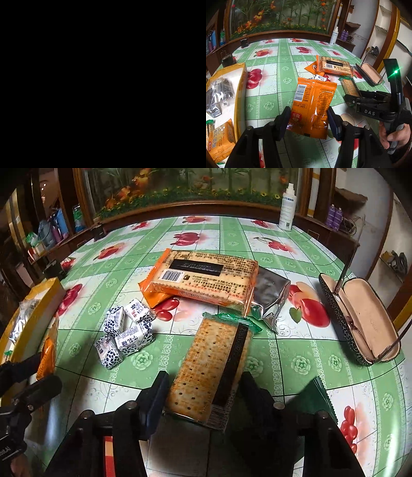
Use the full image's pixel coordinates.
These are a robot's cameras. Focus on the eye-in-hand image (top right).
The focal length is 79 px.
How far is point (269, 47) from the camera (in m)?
0.357
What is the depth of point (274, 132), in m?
0.064
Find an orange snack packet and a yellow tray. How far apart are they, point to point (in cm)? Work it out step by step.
Orange snack packet: pixel (313, 103), depth ≈ 11.2 cm
Yellow tray: pixel (241, 77), depth ≈ 12.8 cm
Difference in the image plane ≈ 16.0 cm
Depth difference = 12.8 - 11.2 = 1.6 cm
Distance = √(difference in the image plane² + depth difference²) = √(16.0² + 1.6²) = 16.1 cm
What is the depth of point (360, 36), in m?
1.133
